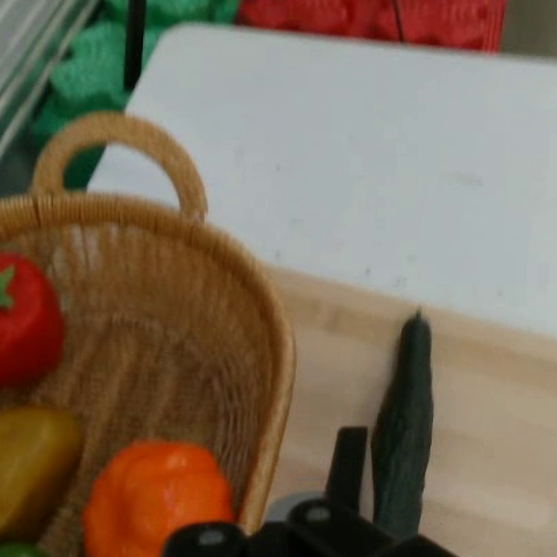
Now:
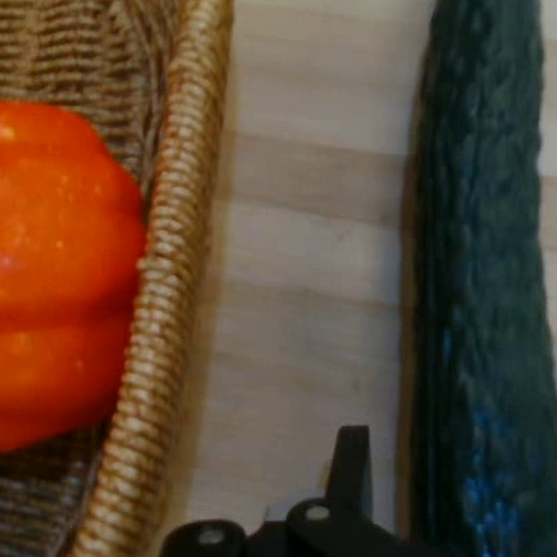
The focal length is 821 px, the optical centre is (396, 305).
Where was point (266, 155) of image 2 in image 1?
[282, 471]
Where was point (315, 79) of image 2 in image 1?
[314, 432]
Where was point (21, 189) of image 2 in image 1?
[188, 490]
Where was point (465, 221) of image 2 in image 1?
[382, 523]
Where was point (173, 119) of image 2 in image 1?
[259, 465]
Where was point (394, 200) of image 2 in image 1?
hidden
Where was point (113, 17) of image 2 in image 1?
[212, 386]
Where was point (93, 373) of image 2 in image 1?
out of view
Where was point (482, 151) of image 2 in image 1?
[394, 489]
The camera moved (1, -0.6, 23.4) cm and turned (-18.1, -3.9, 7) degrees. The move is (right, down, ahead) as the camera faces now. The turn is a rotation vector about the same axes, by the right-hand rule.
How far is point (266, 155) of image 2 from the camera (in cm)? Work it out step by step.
Same point in image 1: (282, 471)
Lens distortion: small
Without the rotation = (282, 471) rotated by (18.1, 3.9, -7) degrees = (345, 218)
Parallax in x = 345 − 266 = 79 px
Pixels from centre = 345 − 396 = -51 px
Depth = (focal length × move right − pixels from centre × move ahead) ÷ parallax = (821 × 1 − (-51) × 23.4) ÷ 79 = (821 − (-1193.4)) ÷ 79 = 2014.4 ÷ 79 = 25.5 cm
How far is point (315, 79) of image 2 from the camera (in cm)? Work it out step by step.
Same point in image 1: (314, 432)
Lens distortion: small
Without the rotation = (314, 432) rotated by (18.1, 3.9, -7) degrees = (371, 177)
Parallax in y = 177 − 79 = 98 px
Pixels from centre = 177 − 305 = -128 px
Depth = (focal length × move down − pixels from centre × move ahead) ÷ parallax = (821 × (-0.6) − (-128) × 23.4) ÷ 98 = (-492.6 − (-2995.2)) ÷ 98 = 2502.6 ÷ 98 = 25.5 cm
